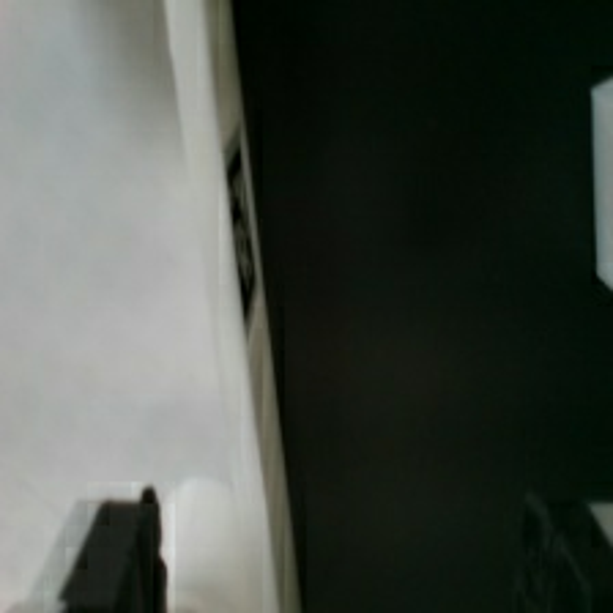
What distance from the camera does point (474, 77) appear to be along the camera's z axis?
10.1 cm

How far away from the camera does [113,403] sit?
11.3 centimetres

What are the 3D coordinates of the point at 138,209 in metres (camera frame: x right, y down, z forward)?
(-0.041, -0.012, 0.103)

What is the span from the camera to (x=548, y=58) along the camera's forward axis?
0.328 ft

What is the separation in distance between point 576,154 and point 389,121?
0.04m

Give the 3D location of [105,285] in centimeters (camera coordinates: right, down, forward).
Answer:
(-5.0, -0.2, 10.6)

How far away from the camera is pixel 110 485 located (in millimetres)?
118

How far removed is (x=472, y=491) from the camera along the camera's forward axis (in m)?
0.12

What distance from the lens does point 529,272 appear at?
110mm

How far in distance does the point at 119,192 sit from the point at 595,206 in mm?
115

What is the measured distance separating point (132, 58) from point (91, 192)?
0.81 inches

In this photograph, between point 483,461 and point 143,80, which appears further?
point 483,461

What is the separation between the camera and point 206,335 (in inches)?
4.31

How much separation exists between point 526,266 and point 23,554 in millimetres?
143

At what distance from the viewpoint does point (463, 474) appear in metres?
0.12

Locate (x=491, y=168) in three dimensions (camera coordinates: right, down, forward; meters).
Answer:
(0.043, -0.018, 0.105)

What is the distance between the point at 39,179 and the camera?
0.330 feet

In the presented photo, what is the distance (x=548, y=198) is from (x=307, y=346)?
2.47 inches

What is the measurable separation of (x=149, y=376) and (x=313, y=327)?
43 millimetres

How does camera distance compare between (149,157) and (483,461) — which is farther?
(483,461)
